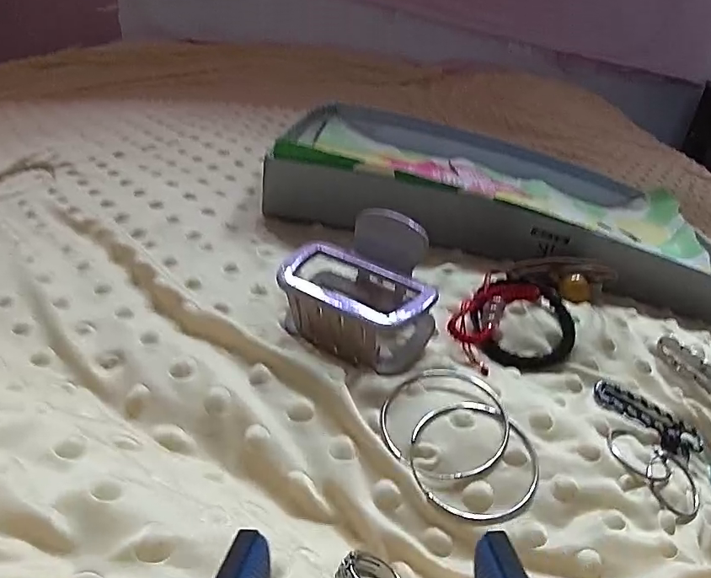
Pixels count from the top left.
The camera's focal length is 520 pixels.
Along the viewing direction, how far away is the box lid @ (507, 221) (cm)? Estimated at 28.0 centimetres.
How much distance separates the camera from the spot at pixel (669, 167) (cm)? Looks like 68.7 centimetres.
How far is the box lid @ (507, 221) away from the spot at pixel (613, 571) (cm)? Roughly 19.7 centimetres in a straight line.
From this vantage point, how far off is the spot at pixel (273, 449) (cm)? 16.1 centimetres or so.
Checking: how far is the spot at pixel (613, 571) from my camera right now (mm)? It's about 126 millimetres away.
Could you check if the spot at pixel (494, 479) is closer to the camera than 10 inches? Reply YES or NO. YES.
